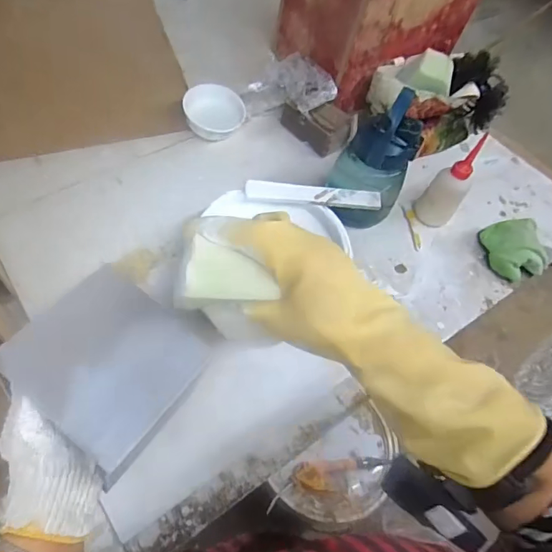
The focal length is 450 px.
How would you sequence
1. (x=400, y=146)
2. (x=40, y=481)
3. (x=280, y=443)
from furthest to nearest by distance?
(x=400, y=146) > (x=280, y=443) > (x=40, y=481)

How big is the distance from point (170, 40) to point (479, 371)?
0.978 meters

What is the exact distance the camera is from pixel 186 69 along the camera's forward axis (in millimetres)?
923

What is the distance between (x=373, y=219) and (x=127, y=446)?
23.46 inches

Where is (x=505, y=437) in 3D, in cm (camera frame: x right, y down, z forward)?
(14.4, 10.2, 30.4)

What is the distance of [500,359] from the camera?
1437 mm

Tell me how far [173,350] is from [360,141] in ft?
1.588

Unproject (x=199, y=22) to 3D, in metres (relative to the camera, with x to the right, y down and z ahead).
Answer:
(-0.181, -0.596, 1.042)

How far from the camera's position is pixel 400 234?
0.785 meters

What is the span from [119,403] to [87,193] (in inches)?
22.20

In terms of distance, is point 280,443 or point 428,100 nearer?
point 280,443

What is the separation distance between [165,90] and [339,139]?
0.372 metres

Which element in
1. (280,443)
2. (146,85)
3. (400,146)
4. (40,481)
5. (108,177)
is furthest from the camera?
(146,85)

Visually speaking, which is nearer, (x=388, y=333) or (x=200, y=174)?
(x=388, y=333)

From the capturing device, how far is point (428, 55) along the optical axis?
807 millimetres

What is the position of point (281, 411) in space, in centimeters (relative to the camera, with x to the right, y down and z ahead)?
(0.5, 18.7, 62.8)

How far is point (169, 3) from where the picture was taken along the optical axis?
1.110m

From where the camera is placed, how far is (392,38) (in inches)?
31.36

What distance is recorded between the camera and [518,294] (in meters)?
1.535

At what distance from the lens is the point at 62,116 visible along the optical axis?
84.9 centimetres

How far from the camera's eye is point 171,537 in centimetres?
52.1

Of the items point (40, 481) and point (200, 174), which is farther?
point (200, 174)

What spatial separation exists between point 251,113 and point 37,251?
492 millimetres
